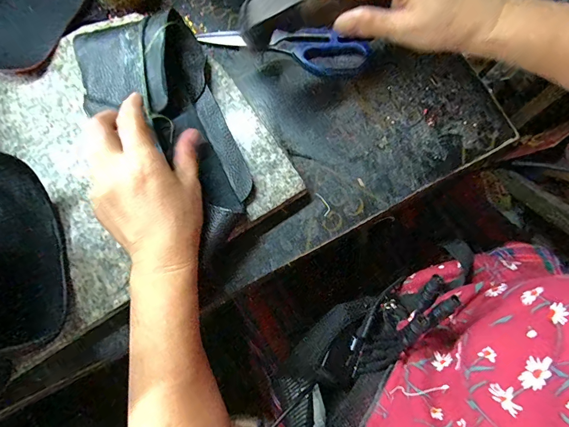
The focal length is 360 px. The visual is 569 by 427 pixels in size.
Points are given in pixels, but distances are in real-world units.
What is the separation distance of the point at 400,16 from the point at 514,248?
32.9 cm

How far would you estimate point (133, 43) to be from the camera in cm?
32.4

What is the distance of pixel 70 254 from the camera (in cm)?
32.6

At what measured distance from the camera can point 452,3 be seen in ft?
0.898

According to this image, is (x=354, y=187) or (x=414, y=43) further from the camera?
(x=354, y=187)

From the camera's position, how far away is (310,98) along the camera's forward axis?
37.0 cm

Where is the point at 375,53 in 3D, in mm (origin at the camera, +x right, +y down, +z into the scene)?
(93, -164, 372)

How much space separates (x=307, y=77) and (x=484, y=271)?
277 millimetres

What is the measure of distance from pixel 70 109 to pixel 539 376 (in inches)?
17.16

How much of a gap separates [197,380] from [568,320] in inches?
9.85

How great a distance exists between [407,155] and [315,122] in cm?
9.5

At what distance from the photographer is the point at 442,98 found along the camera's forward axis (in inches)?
14.23

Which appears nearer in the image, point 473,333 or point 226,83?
point 473,333

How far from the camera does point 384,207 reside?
34.4 cm

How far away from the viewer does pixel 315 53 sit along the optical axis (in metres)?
0.374

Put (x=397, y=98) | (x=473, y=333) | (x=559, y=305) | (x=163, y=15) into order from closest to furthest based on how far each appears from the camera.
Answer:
(x=559, y=305) < (x=473, y=333) < (x=163, y=15) < (x=397, y=98)

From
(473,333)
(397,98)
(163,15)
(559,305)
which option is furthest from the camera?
(397,98)

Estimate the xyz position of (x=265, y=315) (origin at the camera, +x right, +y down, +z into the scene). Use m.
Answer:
(-0.030, 0.162, 0.576)

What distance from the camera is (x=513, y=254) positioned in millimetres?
446

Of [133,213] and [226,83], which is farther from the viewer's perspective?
[226,83]

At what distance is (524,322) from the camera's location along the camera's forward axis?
0.817 ft

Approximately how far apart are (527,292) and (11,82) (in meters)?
0.500

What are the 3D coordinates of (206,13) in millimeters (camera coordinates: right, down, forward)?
(-86, -219, 400)
